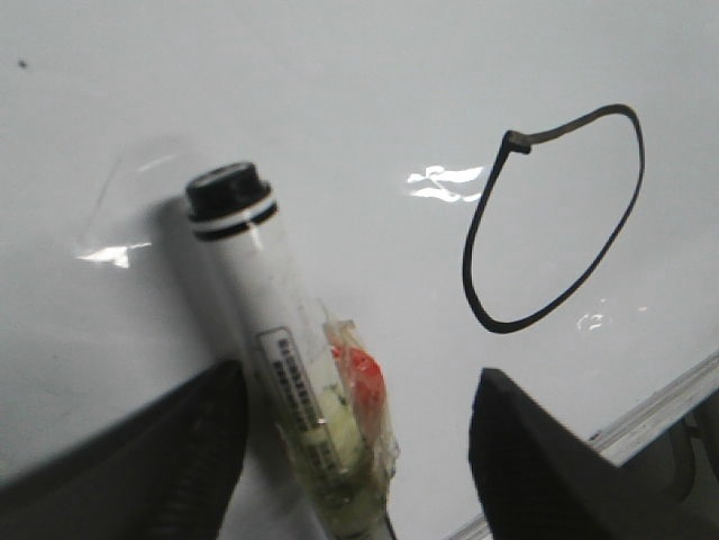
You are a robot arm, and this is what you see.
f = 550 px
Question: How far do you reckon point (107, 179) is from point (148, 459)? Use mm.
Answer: 49

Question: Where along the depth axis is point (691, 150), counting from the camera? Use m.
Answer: 0.222

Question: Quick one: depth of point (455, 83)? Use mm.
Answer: 142

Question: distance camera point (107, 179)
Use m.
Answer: 0.099

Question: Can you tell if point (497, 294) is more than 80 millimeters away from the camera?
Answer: yes

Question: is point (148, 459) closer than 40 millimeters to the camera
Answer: no

